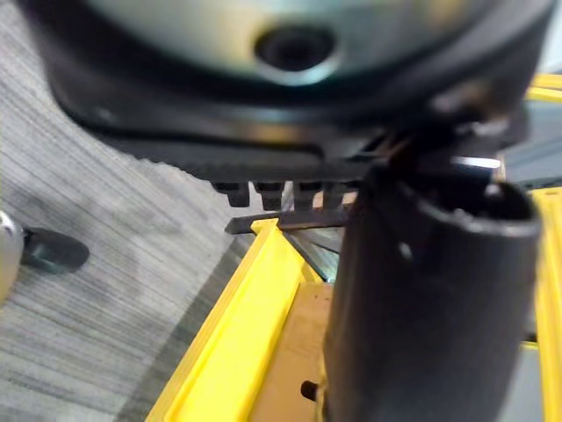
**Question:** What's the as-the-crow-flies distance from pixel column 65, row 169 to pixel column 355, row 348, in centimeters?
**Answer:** 71.1

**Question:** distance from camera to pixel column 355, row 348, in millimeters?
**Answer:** 62

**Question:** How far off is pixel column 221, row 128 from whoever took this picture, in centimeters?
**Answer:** 5.3

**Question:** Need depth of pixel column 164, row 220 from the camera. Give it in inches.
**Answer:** 27.6

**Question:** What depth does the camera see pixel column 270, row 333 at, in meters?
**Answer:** 0.636

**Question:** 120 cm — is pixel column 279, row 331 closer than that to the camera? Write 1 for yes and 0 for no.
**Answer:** 1

